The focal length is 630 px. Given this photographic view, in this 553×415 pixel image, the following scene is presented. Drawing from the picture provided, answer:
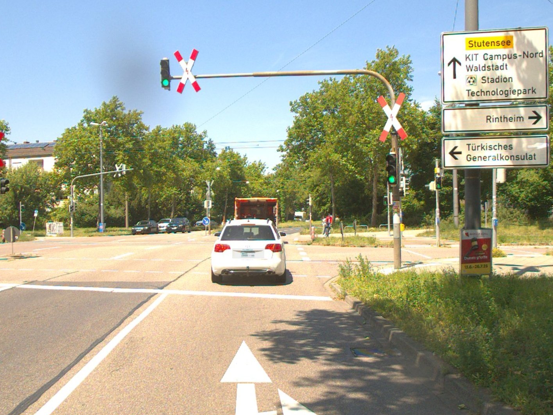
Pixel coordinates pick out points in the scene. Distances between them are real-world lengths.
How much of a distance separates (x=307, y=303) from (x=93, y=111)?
213 ft

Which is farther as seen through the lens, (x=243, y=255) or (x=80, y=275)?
(x=80, y=275)

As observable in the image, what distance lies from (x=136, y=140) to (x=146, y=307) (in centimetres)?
6247

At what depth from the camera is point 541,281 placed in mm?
13088

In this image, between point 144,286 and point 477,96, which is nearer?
point 477,96

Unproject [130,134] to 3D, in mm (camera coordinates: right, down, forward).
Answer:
(-16256, -7801, 69717)

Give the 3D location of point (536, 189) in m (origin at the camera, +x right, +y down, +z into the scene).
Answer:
(22.41, -1.46, 55.38)

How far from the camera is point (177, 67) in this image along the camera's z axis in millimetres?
19512

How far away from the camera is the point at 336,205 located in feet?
254

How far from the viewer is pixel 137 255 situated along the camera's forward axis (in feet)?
78.1

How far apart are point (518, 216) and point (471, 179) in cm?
831

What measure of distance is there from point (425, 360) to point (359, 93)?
52733 millimetres

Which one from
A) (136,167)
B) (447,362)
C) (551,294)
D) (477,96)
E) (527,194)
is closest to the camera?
(447,362)

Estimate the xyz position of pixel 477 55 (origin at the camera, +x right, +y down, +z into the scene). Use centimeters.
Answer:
(393, -284, 1255)

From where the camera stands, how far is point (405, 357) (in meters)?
7.10

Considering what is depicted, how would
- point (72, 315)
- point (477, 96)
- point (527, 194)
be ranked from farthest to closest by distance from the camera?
point (527, 194)
point (477, 96)
point (72, 315)

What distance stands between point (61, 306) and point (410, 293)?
19.2 feet

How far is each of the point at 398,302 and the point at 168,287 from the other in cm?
562

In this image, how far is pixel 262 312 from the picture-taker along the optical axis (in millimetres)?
10049

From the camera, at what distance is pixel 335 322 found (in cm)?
928

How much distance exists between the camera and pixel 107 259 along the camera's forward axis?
2189 centimetres

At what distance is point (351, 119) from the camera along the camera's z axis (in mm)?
53634
